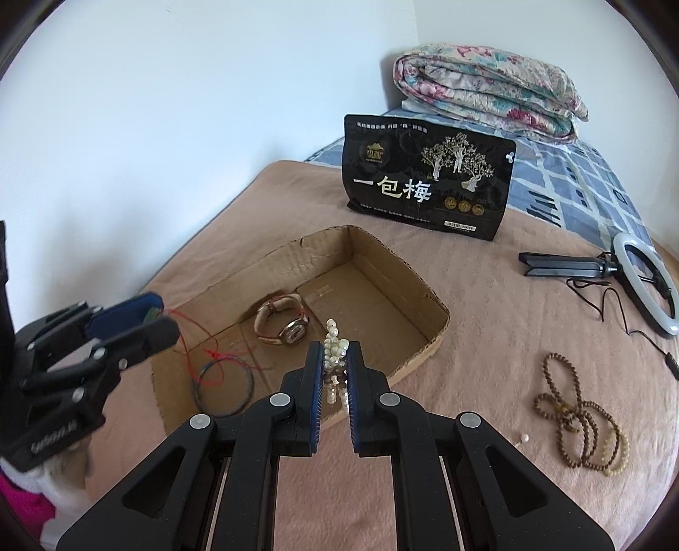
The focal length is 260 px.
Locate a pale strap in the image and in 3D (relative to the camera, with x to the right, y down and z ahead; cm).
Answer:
(260, 319), at (-7.9, 4.1, 27.2)

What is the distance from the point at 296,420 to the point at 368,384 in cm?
2.9

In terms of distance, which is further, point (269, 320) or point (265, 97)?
point (265, 97)

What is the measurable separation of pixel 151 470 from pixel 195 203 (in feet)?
1.53

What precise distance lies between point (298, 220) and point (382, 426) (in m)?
0.37

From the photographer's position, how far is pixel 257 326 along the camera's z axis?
0.873 feet

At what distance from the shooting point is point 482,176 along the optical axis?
0.28 metres

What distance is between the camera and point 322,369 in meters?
0.10

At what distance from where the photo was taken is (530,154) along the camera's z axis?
1.794 feet

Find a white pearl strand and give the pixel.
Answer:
(335, 348)

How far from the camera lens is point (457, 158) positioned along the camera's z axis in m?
0.28

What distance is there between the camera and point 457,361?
230mm

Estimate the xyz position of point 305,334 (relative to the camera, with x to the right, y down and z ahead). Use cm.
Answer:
(-3.0, 5.5, 26.9)

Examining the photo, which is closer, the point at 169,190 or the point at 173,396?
the point at 173,396

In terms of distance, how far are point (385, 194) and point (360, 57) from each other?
0.65 meters

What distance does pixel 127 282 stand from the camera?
343 millimetres

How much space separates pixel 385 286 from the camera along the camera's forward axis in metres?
0.28

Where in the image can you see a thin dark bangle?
(225, 384)

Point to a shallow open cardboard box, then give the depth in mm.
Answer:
(425, 297), 222 mm

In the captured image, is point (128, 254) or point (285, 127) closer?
point (128, 254)

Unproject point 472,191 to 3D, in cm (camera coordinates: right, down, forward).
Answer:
(18.0, -11.7, 29.0)
